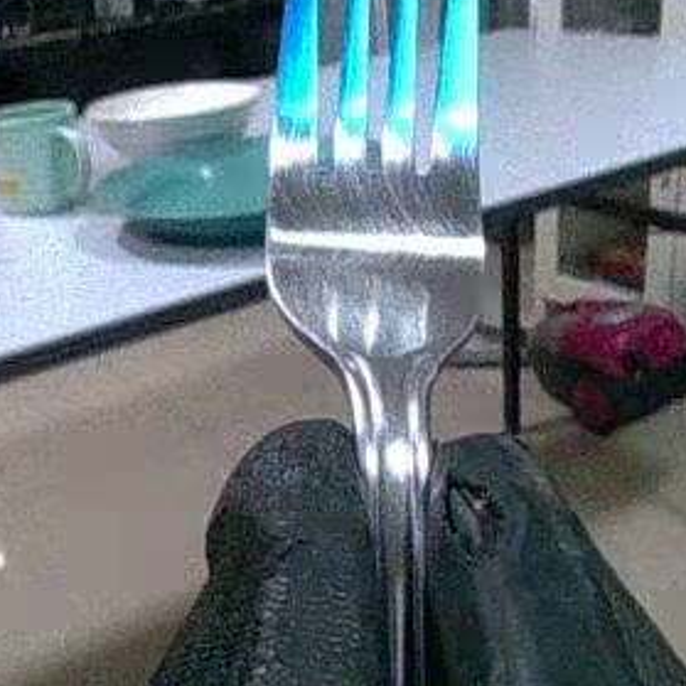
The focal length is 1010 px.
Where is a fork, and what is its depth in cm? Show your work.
Location: (377, 239)
Endpoints: (292, 322), (471, 330)
Apparent size = sqrt((471 - 292)**2 + (330 - 322)**2) = 179 px
Physical size ~ 2.0 cm
Depth = focal length * physical size / apparent size = 1010 * 2.0 / 179 = 11.3 cm
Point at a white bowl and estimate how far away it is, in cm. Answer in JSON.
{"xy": [168, 121], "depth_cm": 78.0}
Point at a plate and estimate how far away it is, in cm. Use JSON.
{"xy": [200, 195], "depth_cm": 75.6}
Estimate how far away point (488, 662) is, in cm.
6.4
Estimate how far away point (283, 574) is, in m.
0.069
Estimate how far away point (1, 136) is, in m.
0.739
